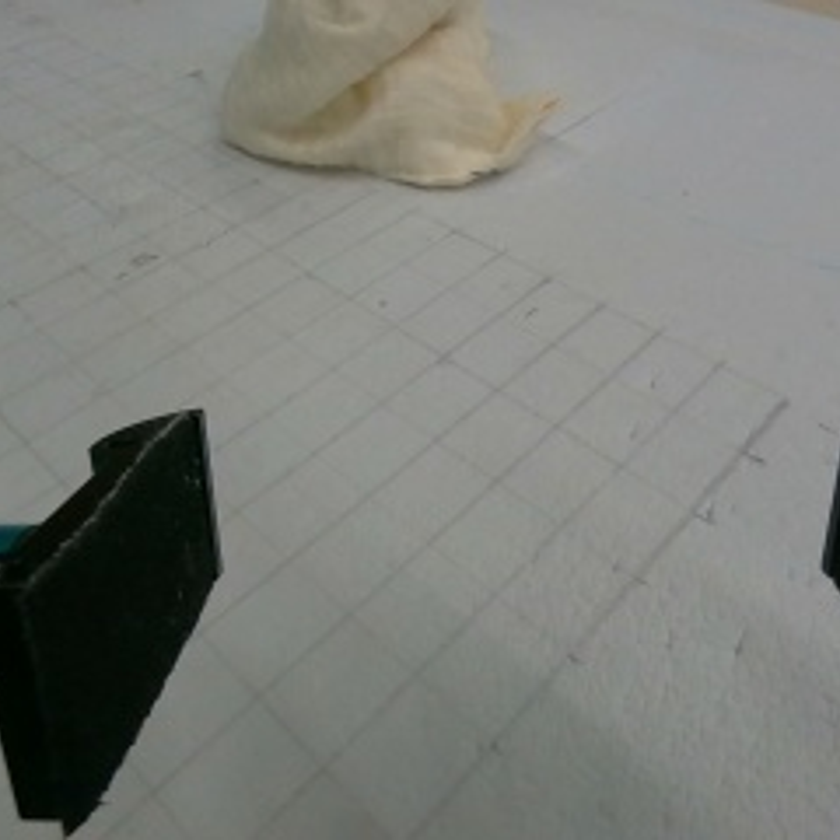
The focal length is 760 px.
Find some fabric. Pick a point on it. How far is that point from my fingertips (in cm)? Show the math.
Where the fingertips would meet: pixel (500, 463), depth ≈ 11.2 cm
Fabric: pixel (362, 92), depth ≈ 26.2 cm
Ahead = object depth - fingertip depth = 26.2 - 11.2 = 15.0 cm
Right of the fingertips ≈ -3.6 cm
Down from the fingertips ≈ -11.9 cm
Total distance = √(ahead² + right² + down²) = √(15.0² + (-3.6)² + (-11.9)²) = 19.5 cm
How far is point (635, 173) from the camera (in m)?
0.275
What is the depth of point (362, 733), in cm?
14.0
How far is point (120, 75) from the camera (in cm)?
34.7
